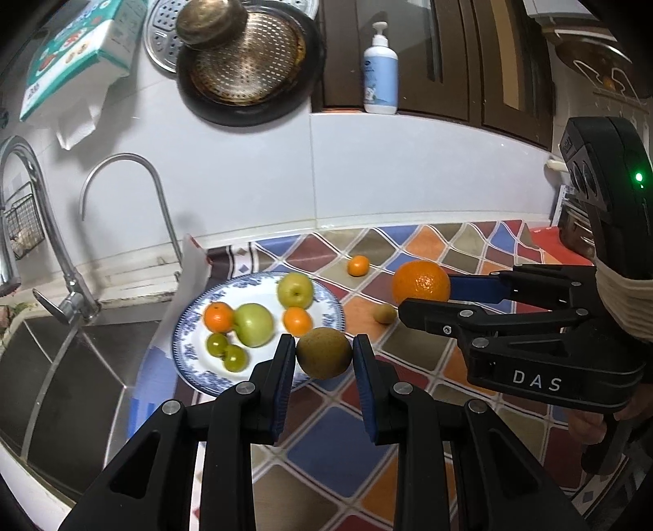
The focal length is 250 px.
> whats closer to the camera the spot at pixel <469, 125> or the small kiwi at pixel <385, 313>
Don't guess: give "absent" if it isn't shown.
That would be the small kiwi at pixel <385, 313>.
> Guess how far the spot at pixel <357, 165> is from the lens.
Roughly 0.394 m.
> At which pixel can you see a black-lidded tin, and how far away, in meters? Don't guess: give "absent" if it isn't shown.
absent
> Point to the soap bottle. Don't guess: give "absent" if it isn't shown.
<380, 70>
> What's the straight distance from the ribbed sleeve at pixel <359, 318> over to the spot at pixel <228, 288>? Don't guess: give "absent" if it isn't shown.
absent
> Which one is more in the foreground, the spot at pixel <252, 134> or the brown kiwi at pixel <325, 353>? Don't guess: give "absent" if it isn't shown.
The brown kiwi at pixel <325, 353> is in front.
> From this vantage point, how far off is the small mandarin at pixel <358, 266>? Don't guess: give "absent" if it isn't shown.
I'd say 0.379 m.
